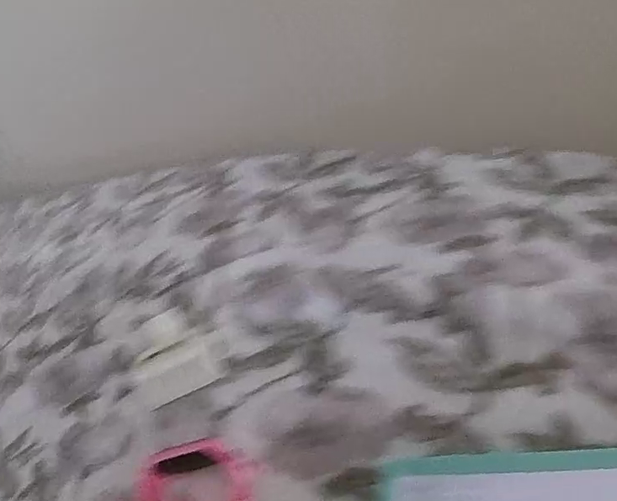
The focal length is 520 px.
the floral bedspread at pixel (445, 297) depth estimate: 295 mm
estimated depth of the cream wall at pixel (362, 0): 426 mm
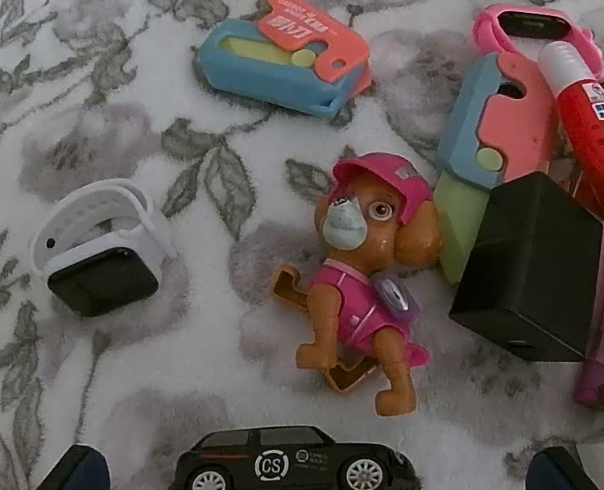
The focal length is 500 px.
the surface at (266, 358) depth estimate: 169 mm
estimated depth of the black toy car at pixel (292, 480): 125 mm
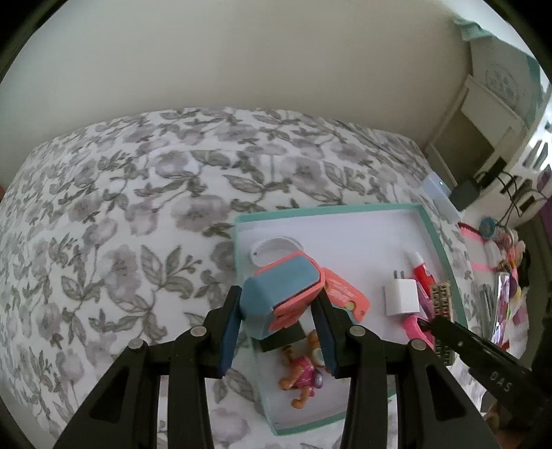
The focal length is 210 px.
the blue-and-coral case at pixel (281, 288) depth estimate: 99 mm
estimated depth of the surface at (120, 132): 335 mm
